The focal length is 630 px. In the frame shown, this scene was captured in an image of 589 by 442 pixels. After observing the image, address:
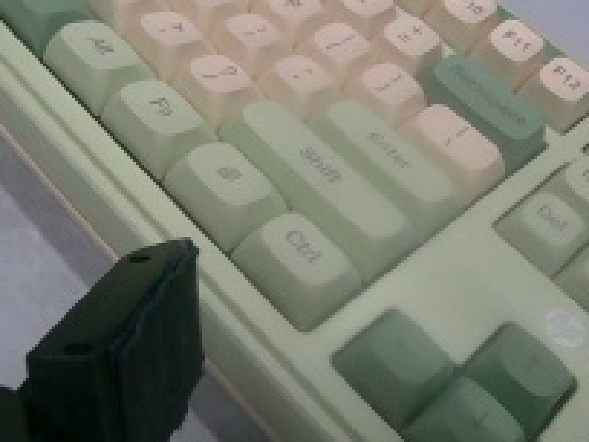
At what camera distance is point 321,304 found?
12.5cm

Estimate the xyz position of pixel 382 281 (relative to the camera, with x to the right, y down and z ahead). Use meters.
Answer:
(0.019, 0.013, 0.134)

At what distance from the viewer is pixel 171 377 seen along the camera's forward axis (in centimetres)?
8.3

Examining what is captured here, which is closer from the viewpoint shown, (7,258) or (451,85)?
(7,258)

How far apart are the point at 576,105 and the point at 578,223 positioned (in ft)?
0.14

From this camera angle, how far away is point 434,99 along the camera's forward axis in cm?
17.1

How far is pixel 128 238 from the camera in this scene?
13.6cm

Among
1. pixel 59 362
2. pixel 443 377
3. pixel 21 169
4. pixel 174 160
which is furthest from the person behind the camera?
pixel 21 169

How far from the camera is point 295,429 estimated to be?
118 millimetres

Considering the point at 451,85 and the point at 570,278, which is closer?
the point at 570,278

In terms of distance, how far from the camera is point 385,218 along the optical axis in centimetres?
13.7

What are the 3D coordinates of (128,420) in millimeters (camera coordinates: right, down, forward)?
(-18, 22, 68)

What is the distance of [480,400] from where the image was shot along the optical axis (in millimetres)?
114

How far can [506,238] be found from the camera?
0.15 meters

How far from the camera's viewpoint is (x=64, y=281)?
14.5 centimetres

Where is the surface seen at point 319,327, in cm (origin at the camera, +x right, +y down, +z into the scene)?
(0.5, 2.2, 12.6)

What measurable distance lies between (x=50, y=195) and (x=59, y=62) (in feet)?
0.10

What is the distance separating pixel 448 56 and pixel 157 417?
146 millimetres

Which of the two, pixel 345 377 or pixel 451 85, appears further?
pixel 451 85

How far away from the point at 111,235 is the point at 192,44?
0.172 feet

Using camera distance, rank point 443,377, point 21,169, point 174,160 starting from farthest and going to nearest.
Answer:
point 21,169 > point 174,160 > point 443,377

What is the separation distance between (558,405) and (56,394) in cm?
10.0
